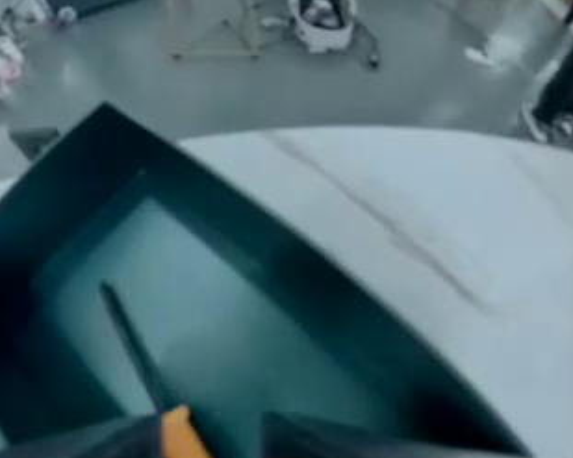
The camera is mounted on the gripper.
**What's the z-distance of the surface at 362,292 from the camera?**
around 3.9 inches

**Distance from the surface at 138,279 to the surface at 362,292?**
around 4.2 inches

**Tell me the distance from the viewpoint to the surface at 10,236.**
around 3.7 inches

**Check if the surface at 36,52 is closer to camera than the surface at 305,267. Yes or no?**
no

